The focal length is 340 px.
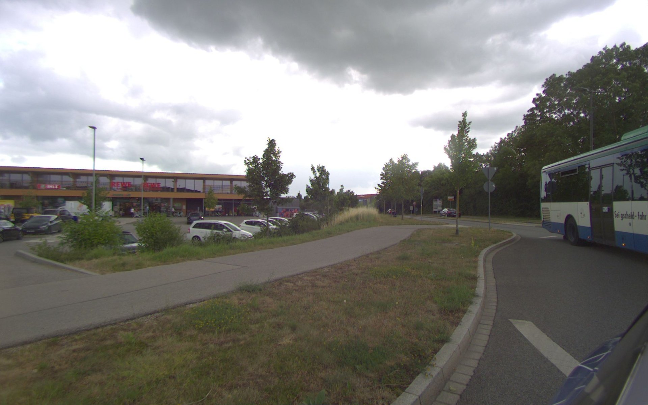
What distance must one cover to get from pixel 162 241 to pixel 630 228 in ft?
43.7

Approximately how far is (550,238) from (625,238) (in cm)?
500

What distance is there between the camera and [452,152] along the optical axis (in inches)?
591

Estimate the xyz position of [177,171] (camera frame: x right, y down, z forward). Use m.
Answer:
(-27.52, -4.94, 64.60)

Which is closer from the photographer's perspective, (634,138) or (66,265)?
(66,265)

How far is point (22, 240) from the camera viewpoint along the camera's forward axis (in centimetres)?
2282

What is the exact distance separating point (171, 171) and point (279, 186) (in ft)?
174

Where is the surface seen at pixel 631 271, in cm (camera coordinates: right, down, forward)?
(648, 145, 695)

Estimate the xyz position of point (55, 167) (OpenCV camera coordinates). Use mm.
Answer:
(-45946, -5196, 58288)

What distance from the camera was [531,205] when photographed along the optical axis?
42.0 m

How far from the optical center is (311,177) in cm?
3506

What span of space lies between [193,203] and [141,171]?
35.8 feet

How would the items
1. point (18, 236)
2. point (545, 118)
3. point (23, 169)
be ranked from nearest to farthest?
point (18, 236) < point (545, 118) < point (23, 169)

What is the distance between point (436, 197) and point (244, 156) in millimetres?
63189

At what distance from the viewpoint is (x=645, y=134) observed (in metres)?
7.76

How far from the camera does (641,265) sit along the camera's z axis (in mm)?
7555

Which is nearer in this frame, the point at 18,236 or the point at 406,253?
the point at 406,253

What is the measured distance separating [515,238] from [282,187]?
11519 millimetres

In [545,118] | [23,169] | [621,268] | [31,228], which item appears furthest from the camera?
[23,169]

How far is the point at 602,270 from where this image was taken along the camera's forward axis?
7.04m

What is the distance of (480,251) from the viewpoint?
911 cm

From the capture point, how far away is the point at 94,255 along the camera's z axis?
8621 millimetres

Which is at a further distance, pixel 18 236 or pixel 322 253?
pixel 18 236
